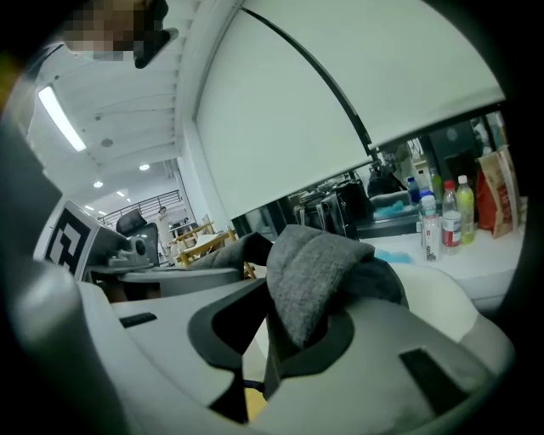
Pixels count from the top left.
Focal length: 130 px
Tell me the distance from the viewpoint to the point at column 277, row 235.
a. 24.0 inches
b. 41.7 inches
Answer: b. 41.7 inches
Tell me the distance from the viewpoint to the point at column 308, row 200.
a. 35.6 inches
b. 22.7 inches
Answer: b. 22.7 inches
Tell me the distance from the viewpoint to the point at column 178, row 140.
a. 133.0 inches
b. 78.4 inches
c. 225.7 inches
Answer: b. 78.4 inches
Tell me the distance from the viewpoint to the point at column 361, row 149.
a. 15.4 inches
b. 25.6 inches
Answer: a. 15.4 inches
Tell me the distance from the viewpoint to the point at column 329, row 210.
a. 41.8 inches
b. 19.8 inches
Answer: b. 19.8 inches
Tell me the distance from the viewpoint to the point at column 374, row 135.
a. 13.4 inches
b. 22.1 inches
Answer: a. 13.4 inches
